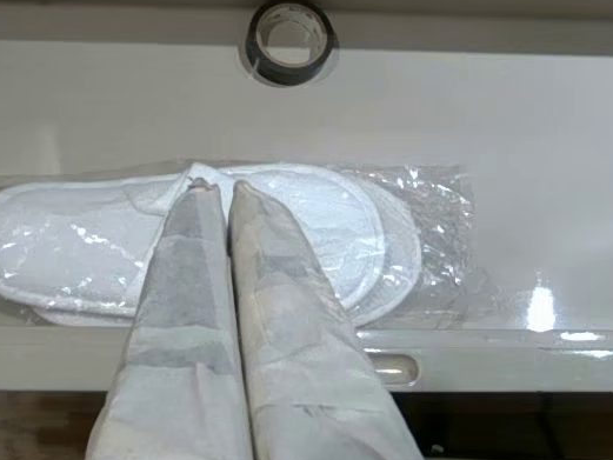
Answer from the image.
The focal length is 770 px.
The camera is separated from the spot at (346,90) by 61 centimeters.
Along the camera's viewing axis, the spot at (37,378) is 34 centimeters out.
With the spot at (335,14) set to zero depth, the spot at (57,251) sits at -14 centimeters.
